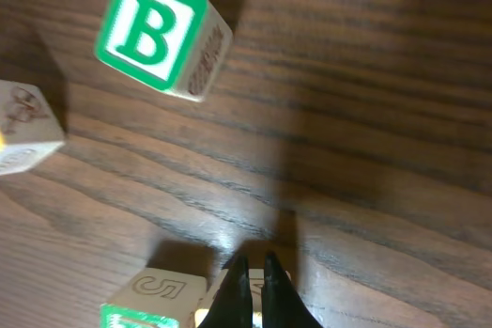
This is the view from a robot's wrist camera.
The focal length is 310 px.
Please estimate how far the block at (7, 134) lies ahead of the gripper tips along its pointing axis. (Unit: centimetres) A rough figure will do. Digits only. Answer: 3
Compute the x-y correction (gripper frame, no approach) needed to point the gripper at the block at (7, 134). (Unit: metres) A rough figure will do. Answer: 0.09 to the left, 0.04 up
